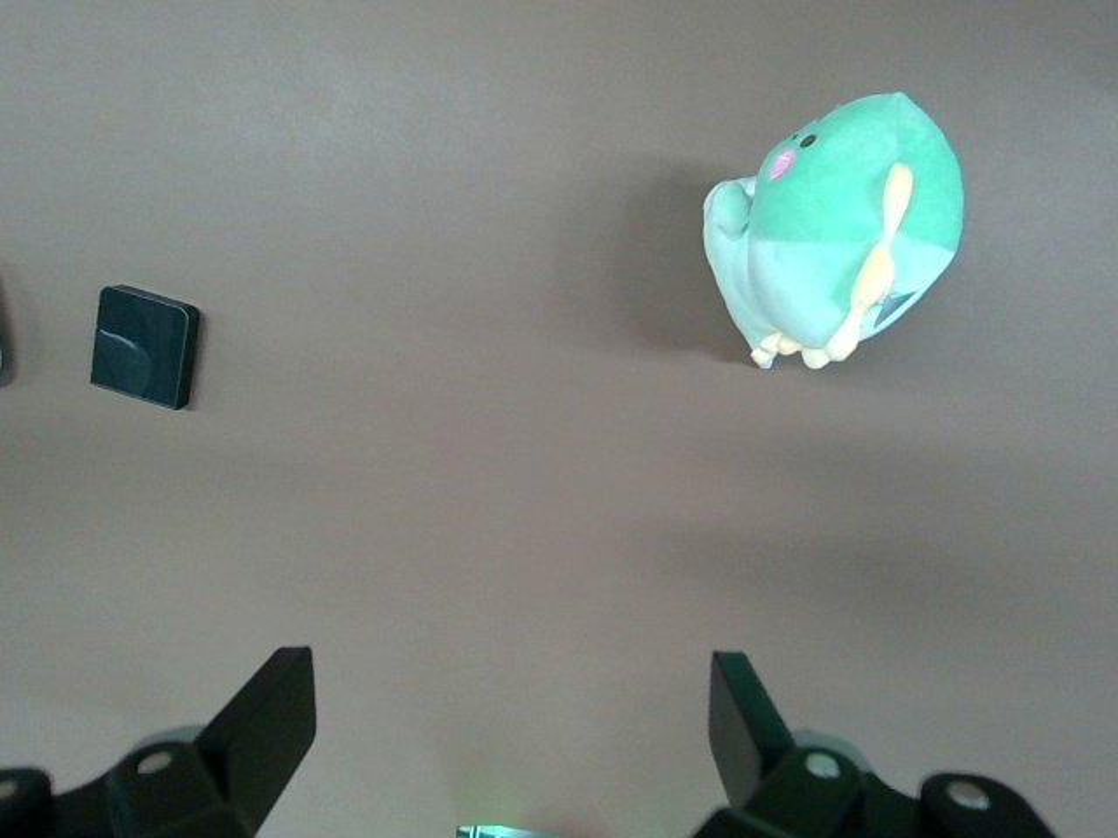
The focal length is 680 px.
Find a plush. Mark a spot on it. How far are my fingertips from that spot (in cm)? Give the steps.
Where the fingertips would meet: pixel (518, 667), depth: about 16.4 cm
Plush: pixel (825, 245), depth: about 33.4 cm
Ahead = object depth - fingertip depth = 33.4 - 16.4 = 17.0 cm
Right of the fingertips: about 14.1 cm
Down from the fingertips: about -14.7 cm
Total distance = sqrt(ahead^2 + right^2 + down^2) = sqrt(17.0^2 + 14.1^2 + (-14.7)^2) = 26.5 cm
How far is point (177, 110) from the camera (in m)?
0.495
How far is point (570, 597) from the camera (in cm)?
56.9
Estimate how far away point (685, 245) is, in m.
0.497
